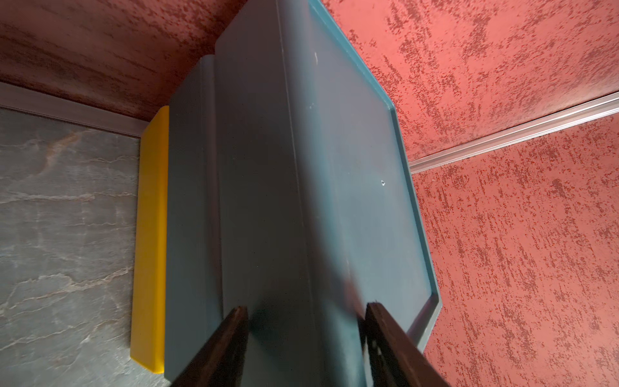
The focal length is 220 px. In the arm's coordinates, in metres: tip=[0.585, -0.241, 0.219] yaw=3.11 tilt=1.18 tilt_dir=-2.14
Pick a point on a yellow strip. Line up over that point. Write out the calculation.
Yellow strip: pixel (150, 235)
Spot straight below the gripper: (307, 314)
Offset right in the image ≈ -0.027 m
Offset up in the image ≈ 0.053 m
Image right, in the arm's axes = (cos(yaw), sin(yaw)) = (cos(3.11), sin(3.11)) = (-1.000, 0.032)
Image up, in the arm's axes = (-sin(yaw), cos(yaw)) = (-0.032, -1.000)
Move = offset right × image right + offset up × image up = -0.027 × (-1.000, 0.032) + 0.053 × (-0.032, -1.000) = (0.025, -0.054) m
Goal = tip + move = (0.585, -0.241) + (0.025, -0.054) = (0.610, -0.295) m
Distance to move = √(0.025² + (-0.054)²) = 0.060 m
Lined up before moving (within 0.02 m)? 0.060 ≥ 0.02, so no
